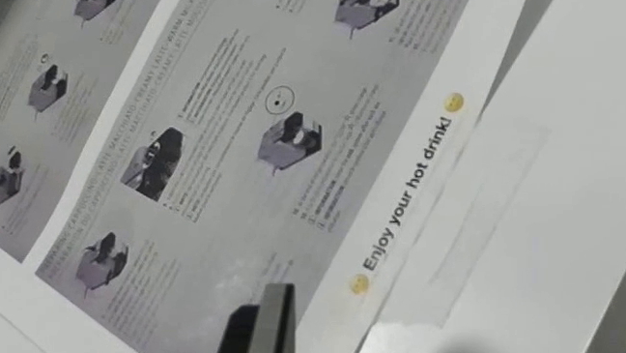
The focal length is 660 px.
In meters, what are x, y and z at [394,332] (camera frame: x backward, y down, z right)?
(-0.191, 0.046, 0.024)

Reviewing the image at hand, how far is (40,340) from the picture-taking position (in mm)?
250

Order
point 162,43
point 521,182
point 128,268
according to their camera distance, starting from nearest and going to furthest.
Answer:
point 521,182 → point 128,268 → point 162,43

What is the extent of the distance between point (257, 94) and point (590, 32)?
11.2 cm

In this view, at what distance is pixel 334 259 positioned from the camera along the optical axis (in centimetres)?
20.7

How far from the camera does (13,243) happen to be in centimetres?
27.5

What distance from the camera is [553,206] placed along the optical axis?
183 millimetres

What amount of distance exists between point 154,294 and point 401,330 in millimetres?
93

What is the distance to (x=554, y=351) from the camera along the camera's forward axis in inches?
6.66

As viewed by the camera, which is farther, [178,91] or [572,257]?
[178,91]

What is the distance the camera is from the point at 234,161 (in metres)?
0.24

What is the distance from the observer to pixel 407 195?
8.03 inches

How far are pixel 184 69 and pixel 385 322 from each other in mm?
132

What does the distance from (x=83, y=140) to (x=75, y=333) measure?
0.265 ft

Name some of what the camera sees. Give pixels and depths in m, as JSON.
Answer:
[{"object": "notice", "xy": [293, 123], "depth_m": 0.232}]

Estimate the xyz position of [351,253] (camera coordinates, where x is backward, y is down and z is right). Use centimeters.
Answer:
(-20.5, 2.4, 1.2)

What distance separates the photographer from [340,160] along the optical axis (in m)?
0.22

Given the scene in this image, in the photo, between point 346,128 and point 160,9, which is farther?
point 160,9
